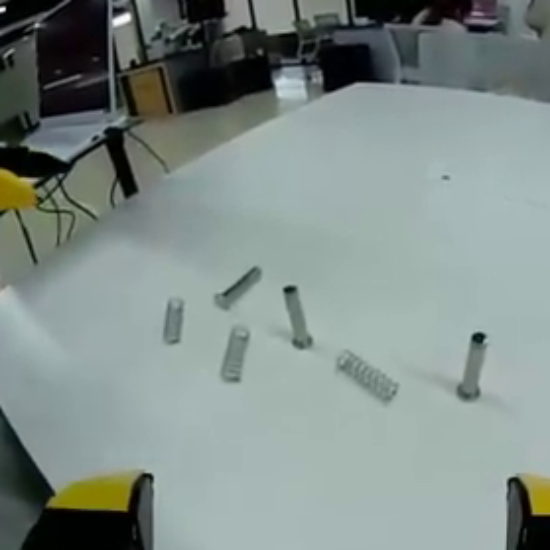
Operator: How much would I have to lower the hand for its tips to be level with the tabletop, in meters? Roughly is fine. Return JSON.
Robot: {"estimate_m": 0.12}
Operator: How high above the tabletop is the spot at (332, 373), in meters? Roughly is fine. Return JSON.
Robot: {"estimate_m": 0.00}
